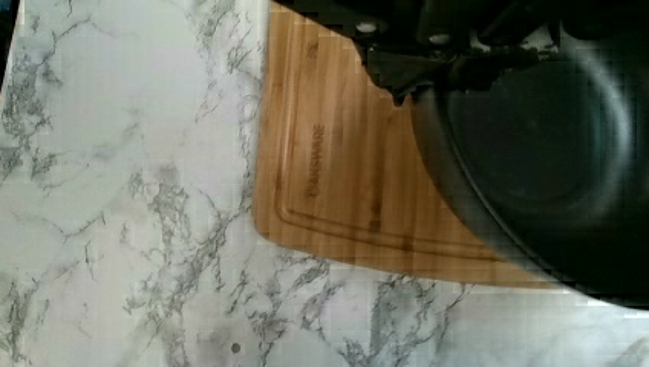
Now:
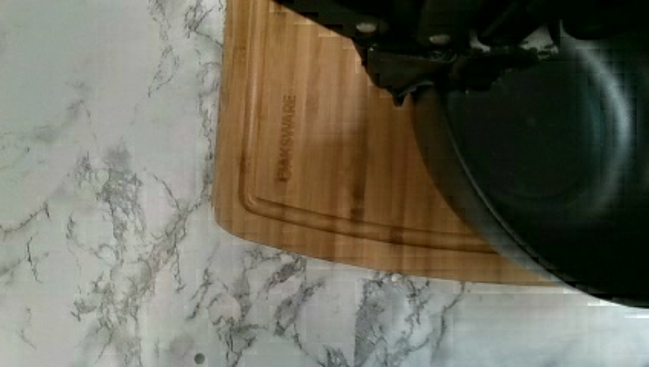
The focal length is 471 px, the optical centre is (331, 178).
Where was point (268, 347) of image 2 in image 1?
[296, 339]
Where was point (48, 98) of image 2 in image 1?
[107, 121]
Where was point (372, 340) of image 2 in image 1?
[385, 333]
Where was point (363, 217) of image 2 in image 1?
[380, 228]
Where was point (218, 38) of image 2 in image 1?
[256, 75]
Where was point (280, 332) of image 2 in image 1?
[306, 326]
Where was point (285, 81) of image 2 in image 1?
[315, 112]
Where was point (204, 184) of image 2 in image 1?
[242, 198]
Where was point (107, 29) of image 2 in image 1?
[160, 64]
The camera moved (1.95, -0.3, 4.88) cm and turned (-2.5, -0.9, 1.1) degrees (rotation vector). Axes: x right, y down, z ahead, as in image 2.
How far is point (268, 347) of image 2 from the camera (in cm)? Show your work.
Match in image 1: (296, 339)
Lens distortion: small
Without the rotation = (296, 339) rotated by (2.5, 0.9, -1.1) degrees = (307, 317)
Parallax in x = 307 - 268 = 39 px
Pixels from centre = 307 - 331 = -24 px
Depth = (focal length × move right - pixels from centre × move ahead) / parallax = (471 × 1.95 - (-24) × 4.88) / 39 = (918.45 - (-117.12)) / 39 = 1035.57 / 39 = 26.6 cm
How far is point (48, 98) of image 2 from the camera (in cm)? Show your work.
Match in image 1: (107, 121)
Lens distortion: small
Without the rotation = (107, 121) rotated by (2.5, 0.9, -1.1) degrees = (113, 105)
Parallax in x = 113 - 48 = 65 px
Pixels from centre = 113 - 331 = -218 px
Depth = (focal length × move right - pixels from centre × move ahead) / parallax = (471 × 1.95 - (-218) × 4.88) / 65 = (918.45 - (-1063.84)) / 65 = 1982.29 / 65 = 30.5 cm
